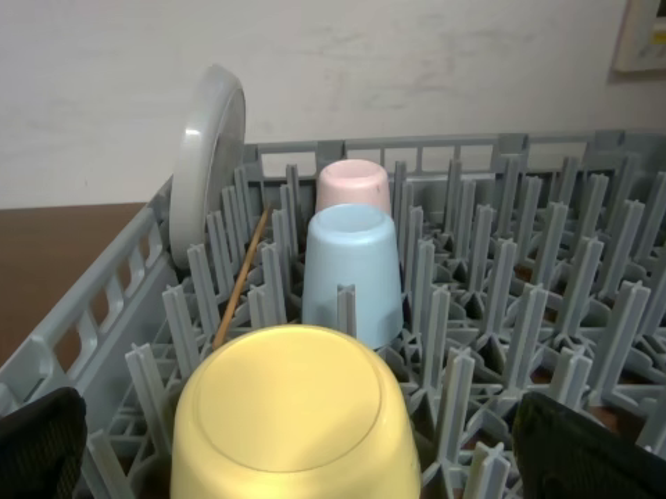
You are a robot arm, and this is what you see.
Would you say the bowl @ <294, 408> or pixel <97, 404> is farther from the camera?
Pixel <97, 404>
Can you tell if pixel <662, 232> is closer to the camera than pixel <487, 57>?
Yes
Depth reading at pixel <175, 234>?
~32.9 centimetres
What distance separates pixel <412, 406> from the camera?
~29.1 centimetres
